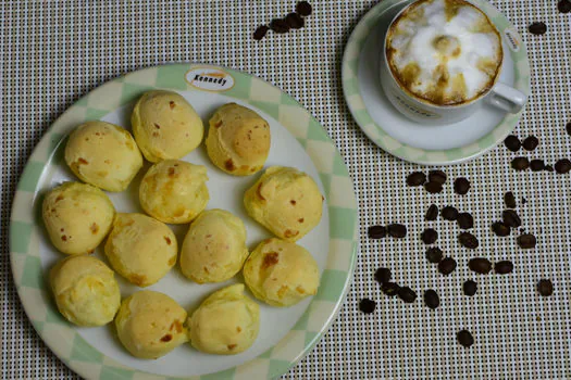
will need to grip the golden brown cheese bread at (285, 202), how wide is it
46 mm
Please give distance of the cup handle at (507, 98) from the golden brown cheese bread at (285, 202).
151 mm
